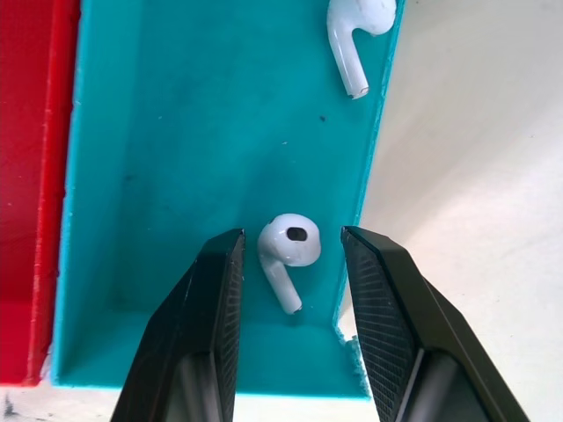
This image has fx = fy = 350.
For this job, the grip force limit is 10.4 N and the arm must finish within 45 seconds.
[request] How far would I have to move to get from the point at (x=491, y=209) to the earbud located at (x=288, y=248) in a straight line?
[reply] It comes to 9.1 cm.
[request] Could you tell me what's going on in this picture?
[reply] A gripper with dark fingers is positioned over a teal tray holding two white earbuds, with a red container beside it on a pale surface.
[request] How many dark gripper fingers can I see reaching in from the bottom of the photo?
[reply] Two gripper fingers
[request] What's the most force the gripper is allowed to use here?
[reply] 10.4 N
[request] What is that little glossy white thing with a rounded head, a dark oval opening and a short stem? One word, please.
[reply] Earbud
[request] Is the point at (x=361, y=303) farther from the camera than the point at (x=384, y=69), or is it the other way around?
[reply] It would be the point at (x=384, y=69).
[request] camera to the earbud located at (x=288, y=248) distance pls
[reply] Looks like 10.7 cm.
